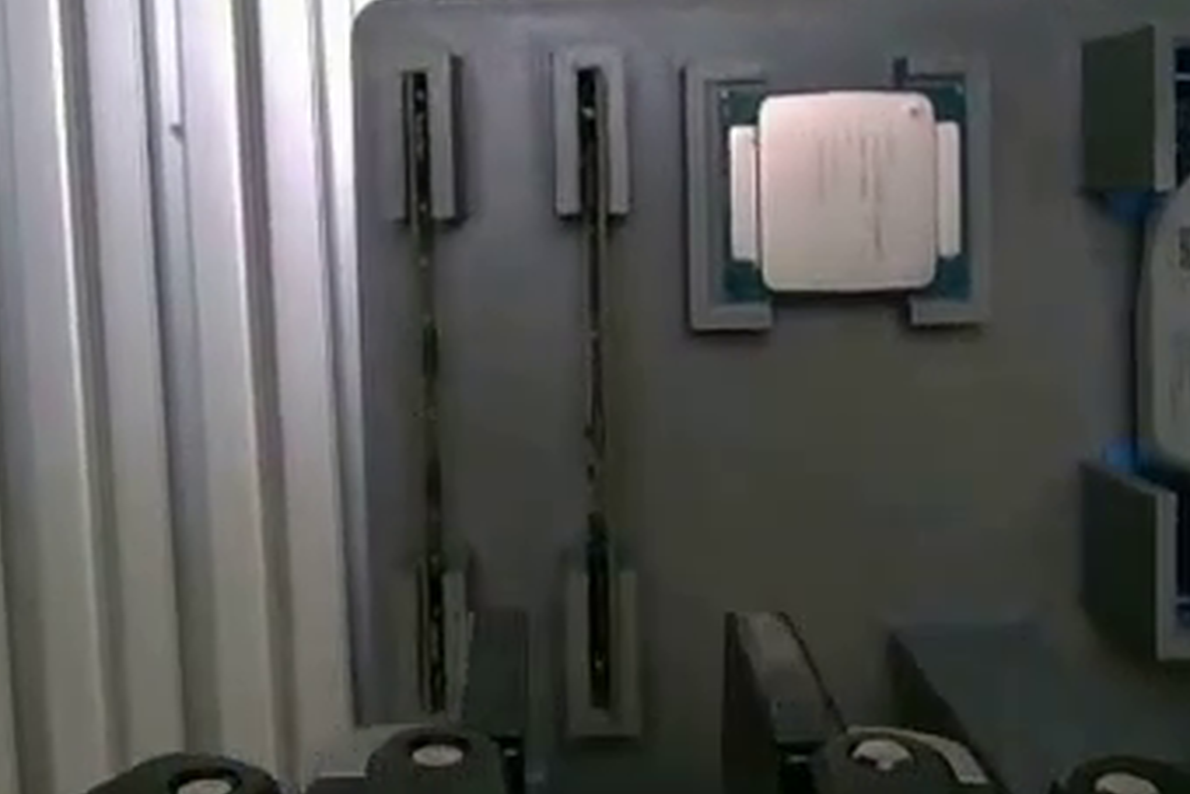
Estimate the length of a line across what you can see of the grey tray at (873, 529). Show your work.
Real size ≈ 17.1 cm
Edge pixels: (364, 419), (1127, 415)
Apparent size = √((1127 - 364)² + (419 - 415)²) = 763 px
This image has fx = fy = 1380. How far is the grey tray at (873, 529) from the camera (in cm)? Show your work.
Distance = focal length × real size / apparent size = 1380 × 17.1 / 763 = 30.9 cm
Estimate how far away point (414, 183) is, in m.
0.29
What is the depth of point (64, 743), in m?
0.32
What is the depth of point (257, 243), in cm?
31.6
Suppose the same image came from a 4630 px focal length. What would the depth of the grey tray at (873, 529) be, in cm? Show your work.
Distance = focal length × real size / apparent size = 4630 × 17.1 / 763 = 103.8 cm
